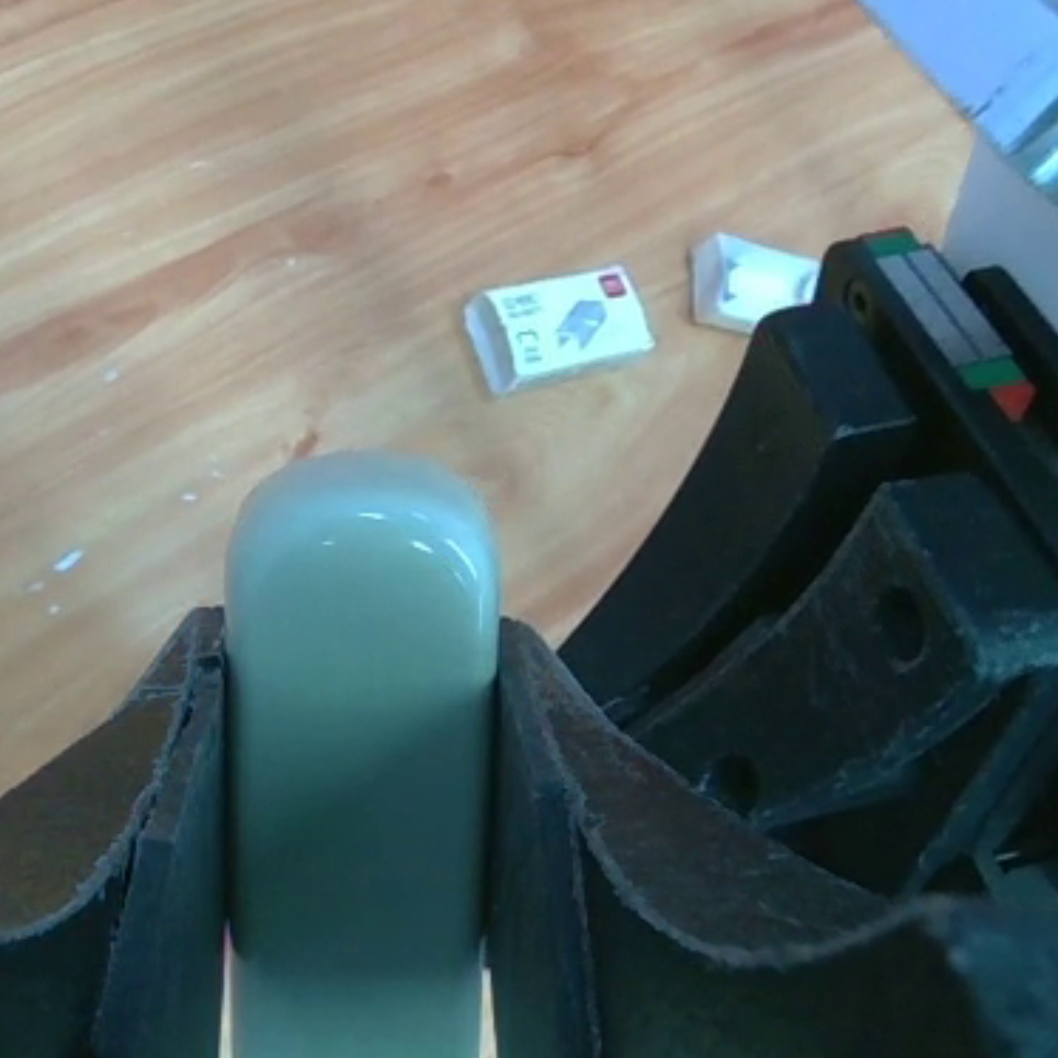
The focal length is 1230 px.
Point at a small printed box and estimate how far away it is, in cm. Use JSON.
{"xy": [554, 327], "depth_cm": 38.5}
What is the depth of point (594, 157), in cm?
43.4
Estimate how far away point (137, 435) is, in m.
0.34
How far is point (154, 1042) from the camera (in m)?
0.07
